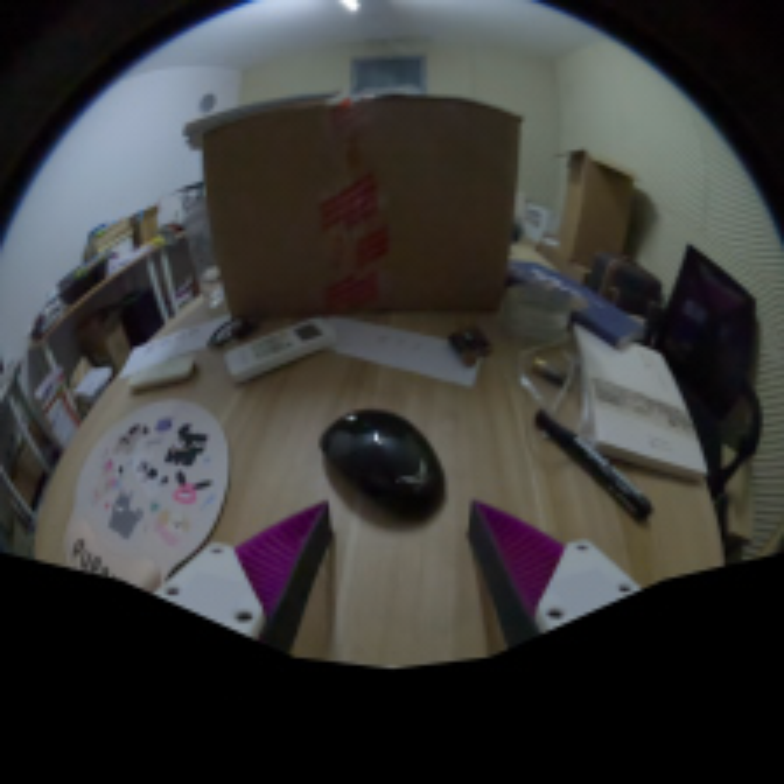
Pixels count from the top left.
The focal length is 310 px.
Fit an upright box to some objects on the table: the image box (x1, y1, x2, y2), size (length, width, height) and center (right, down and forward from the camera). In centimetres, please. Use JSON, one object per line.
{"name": "black computer mouse", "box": [318, 410, 444, 518], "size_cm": [9.1, 5.6, 3.2], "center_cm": [-0.3, 5.1, 21.7]}

